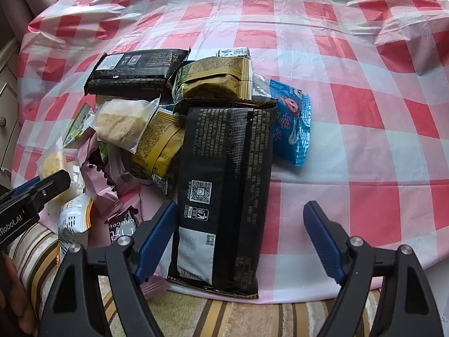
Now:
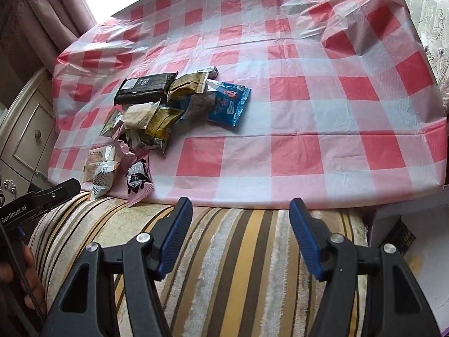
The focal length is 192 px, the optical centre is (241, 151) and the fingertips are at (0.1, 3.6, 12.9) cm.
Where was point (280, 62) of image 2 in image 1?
[338, 61]
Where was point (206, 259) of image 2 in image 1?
out of view
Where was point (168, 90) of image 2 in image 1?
[177, 80]
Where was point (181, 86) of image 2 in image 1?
[208, 79]
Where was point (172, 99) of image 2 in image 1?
[186, 101]
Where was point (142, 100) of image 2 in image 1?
[128, 93]
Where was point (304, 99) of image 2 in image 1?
[378, 127]
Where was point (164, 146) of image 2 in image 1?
[171, 190]
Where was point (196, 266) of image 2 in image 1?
out of view
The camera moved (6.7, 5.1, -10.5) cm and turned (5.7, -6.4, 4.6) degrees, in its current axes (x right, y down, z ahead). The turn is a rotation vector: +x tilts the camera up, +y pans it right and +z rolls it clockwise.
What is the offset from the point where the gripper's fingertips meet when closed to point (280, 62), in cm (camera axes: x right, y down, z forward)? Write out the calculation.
In image 1: (338, 61)
Lens distortion: too large to triangulate
Depth by eye ≈ 30.2 cm
Right of the camera ≈ 6.8 cm
Down from the camera ≈ -15.5 cm
From the fingertips = (right, down, depth) - fingertips = (6.8, -15.5, 30.2) - (0.1, 3.6, 12.9) = (6.7, -19.1, 17.3) cm
Is that point where the fingertips would close? no
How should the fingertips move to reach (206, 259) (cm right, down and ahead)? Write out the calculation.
In image 1: out of view, so can't triangulate
Depth by eye ≈ 11.6 cm
Right of the camera ≈ -2.4 cm
Down from the camera ≈ 7.5 cm
From the fingertips = (right, down, depth) - fingertips = (-2.4, 7.5, 11.6) - (0.1, 3.6, 12.9) = (-2.5, 3.9, -1.3) cm
Is that point where the fingertips would close? no
